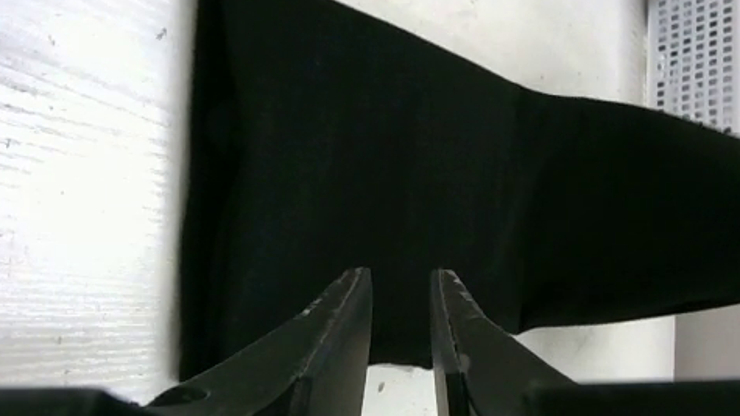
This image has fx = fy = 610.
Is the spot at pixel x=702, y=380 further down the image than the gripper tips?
yes

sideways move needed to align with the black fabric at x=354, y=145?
left 1 inch

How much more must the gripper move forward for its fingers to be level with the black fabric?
5 inches

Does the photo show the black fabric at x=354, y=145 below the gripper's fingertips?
no

